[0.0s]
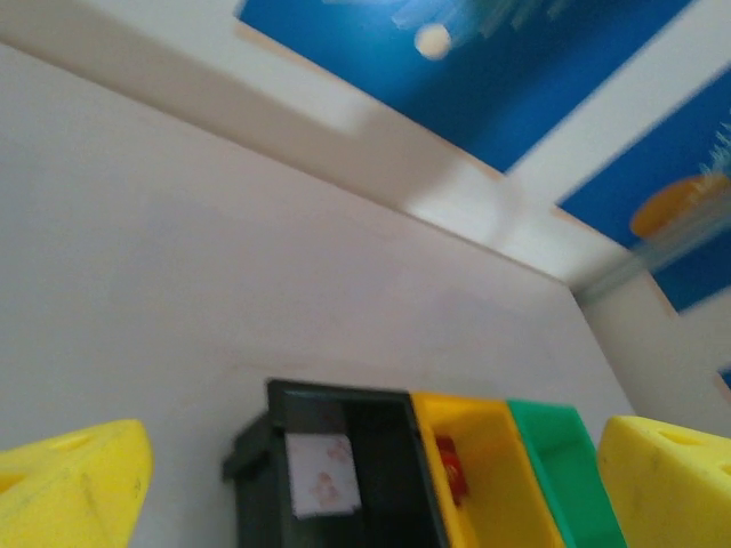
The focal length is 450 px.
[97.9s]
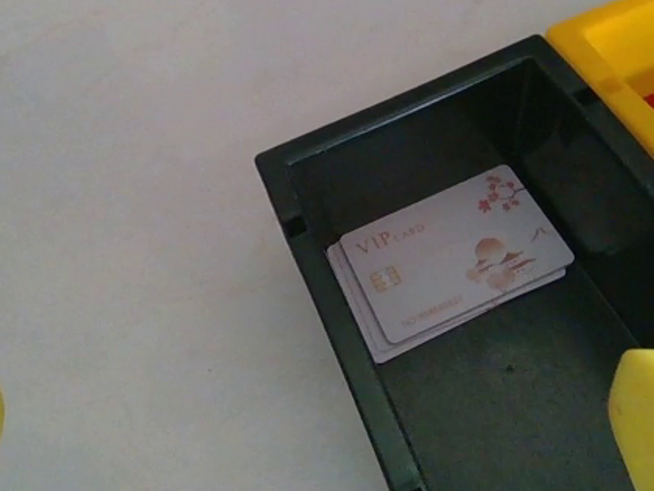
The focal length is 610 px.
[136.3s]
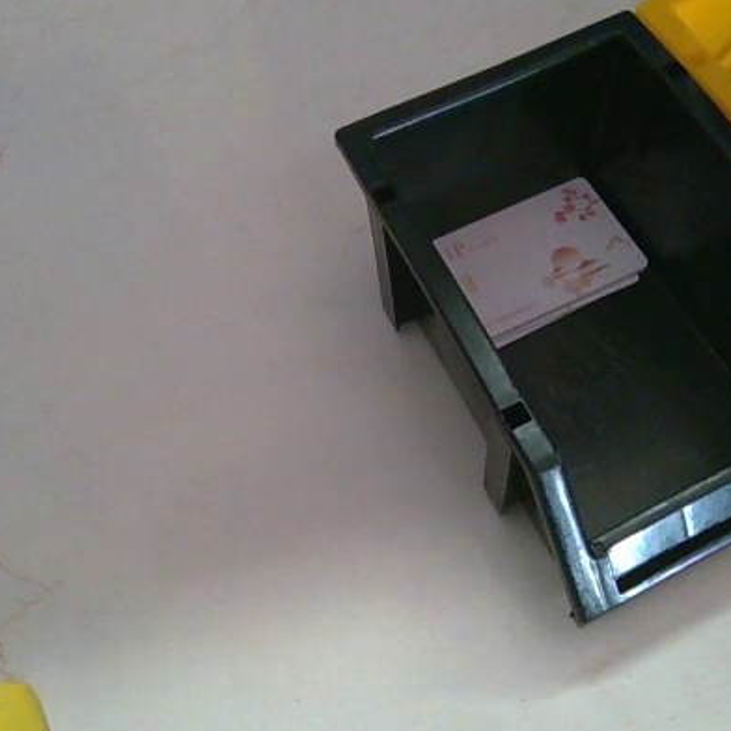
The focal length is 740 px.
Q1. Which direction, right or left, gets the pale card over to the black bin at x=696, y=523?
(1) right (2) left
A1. 1

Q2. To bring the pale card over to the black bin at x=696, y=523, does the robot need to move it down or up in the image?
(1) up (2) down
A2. 2

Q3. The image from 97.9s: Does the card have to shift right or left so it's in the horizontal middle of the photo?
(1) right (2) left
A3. 2

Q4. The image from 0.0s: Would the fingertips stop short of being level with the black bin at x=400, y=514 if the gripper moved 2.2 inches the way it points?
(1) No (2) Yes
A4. 2

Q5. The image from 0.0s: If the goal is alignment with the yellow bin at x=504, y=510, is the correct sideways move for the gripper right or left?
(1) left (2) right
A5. 2

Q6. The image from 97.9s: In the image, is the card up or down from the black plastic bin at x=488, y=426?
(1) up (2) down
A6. 1

